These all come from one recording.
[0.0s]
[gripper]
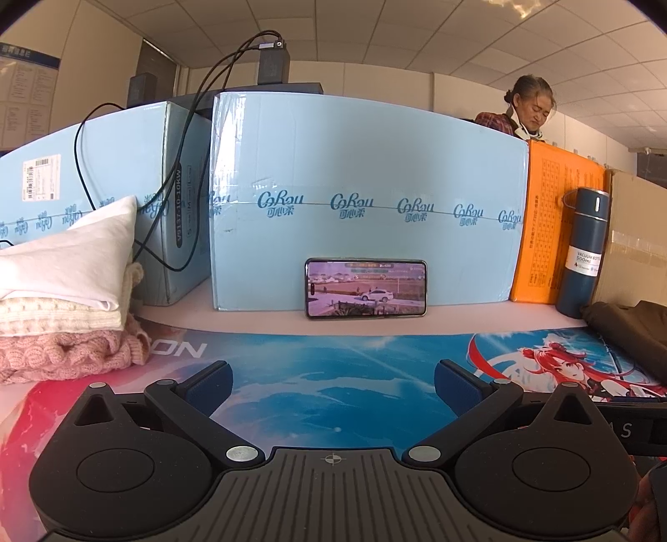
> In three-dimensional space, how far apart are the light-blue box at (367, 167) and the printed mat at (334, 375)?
10.1 inches
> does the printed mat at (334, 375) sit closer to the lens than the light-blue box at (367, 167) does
yes
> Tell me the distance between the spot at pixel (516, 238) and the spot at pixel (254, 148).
16.4 inches
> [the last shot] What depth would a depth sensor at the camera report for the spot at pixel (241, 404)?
8.3 inches
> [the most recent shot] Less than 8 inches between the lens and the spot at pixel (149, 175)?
no
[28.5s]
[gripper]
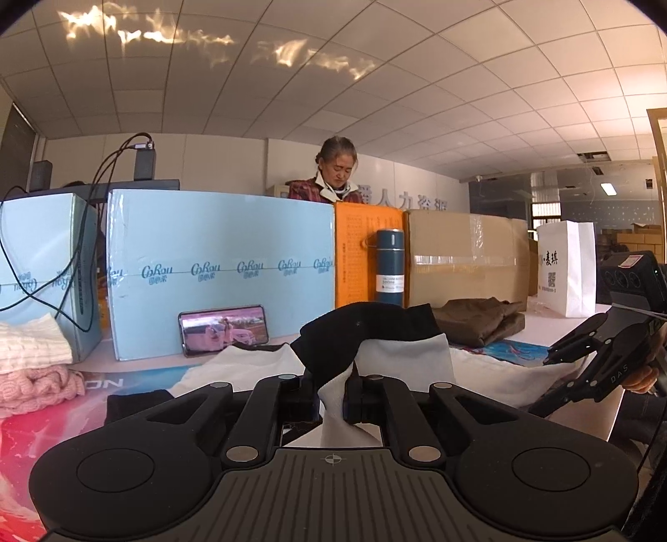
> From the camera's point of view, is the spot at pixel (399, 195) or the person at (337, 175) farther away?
the spot at pixel (399, 195)
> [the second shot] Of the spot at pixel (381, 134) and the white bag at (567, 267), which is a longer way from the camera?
the spot at pixel (381, 134)
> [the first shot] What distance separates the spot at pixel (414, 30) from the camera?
93.0 inches
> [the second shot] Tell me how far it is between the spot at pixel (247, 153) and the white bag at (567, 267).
172.4 inches
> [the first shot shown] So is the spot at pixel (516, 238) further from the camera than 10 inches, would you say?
yes
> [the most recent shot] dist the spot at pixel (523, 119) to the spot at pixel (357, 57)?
92.0 inches
